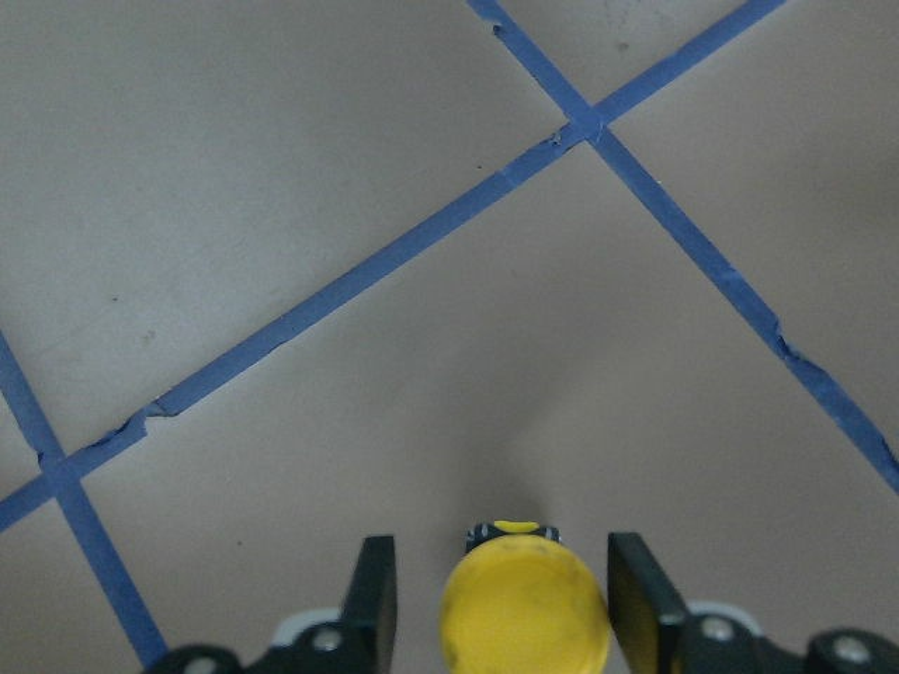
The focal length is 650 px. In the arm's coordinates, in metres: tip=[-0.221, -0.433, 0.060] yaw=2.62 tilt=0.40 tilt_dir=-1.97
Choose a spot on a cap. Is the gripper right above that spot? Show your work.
Cap: at (524, 612)
Where the gripper would land: (501, 576)
Gap right in the image ~ 0.005 m
Gap up in the image ~ -0.006 m
Image right, in the arm's axes = (cos(yaw), sin(yaw)) = (cos(2.62), sin(2.62)) = (-0.867, 0.498)
Image up, in the arm's axes = (-sin(yaw), cos(yaw)) = (-0.498, -0.867)
Move = gap right * image right + gap up * image up = 0.005 * (-0.867, 0.498) + (-0.006) * (-0.498, -0.867) = (-0.001, 0.008) m
New position = tip + move = (-0.221, -0.433) + (-0.001, 0.008) = (-0.222, -0.425) m
Distance to move = sqrt((-0.001)**2 + 0.008**2) = 0.008 m
Lined up (within 0.02 m)? 0.008 < 0.02, so yes
